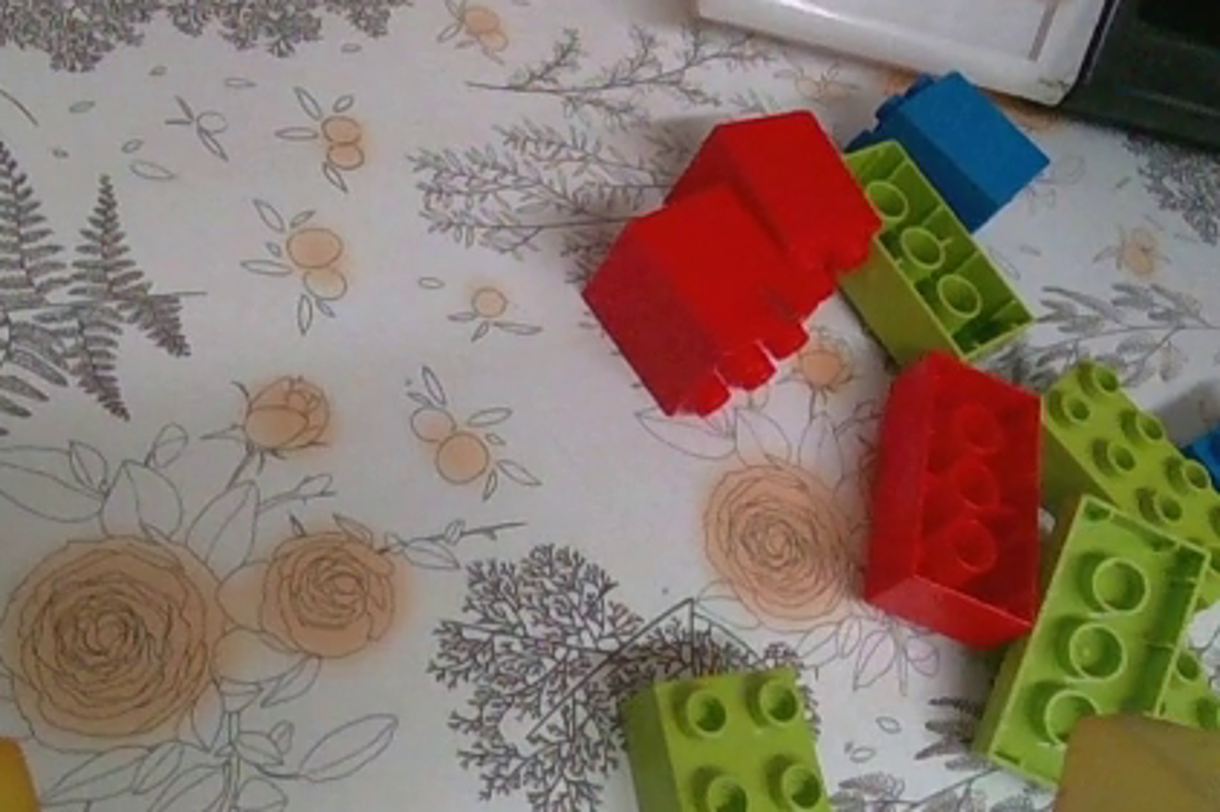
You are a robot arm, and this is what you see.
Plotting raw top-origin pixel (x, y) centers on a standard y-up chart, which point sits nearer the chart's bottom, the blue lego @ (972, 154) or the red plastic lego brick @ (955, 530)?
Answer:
the blue lego
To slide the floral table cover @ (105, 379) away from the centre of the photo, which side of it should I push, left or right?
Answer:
right
